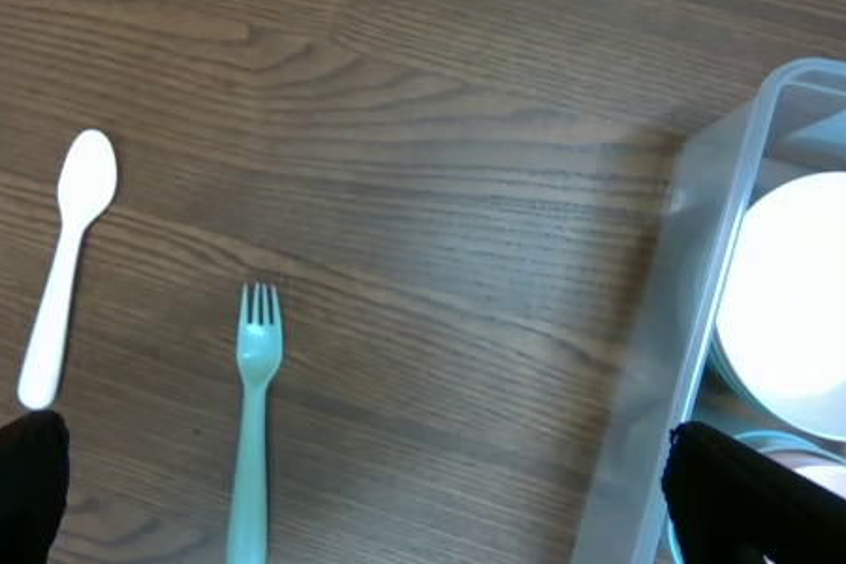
The light blue fork is on the left or the right of the end effector?
Answer: Left.
sideways offset the white spoon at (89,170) vs gripper
Answer: Left 16.2 cm.
What is the remaining forward travel for the fingers to reach the light blue fork?
Answer: 20.7 cm.
Along the approach direction, how far is the white spoon past the fingertips?
Answer: 25.5 cm.
